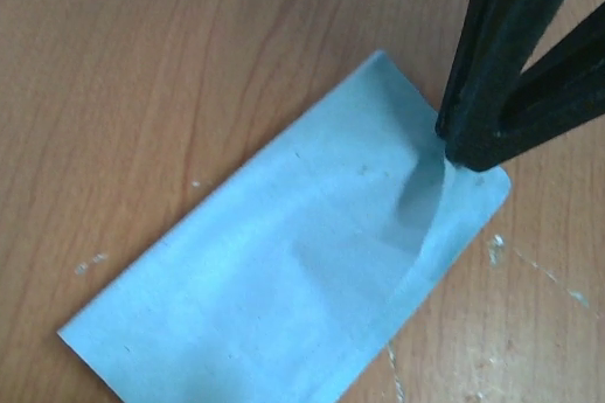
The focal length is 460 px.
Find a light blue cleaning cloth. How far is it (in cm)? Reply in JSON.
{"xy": [263, 304], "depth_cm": 13.5}
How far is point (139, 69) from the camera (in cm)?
16.2
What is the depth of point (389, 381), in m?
0.131
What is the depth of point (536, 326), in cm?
13.9
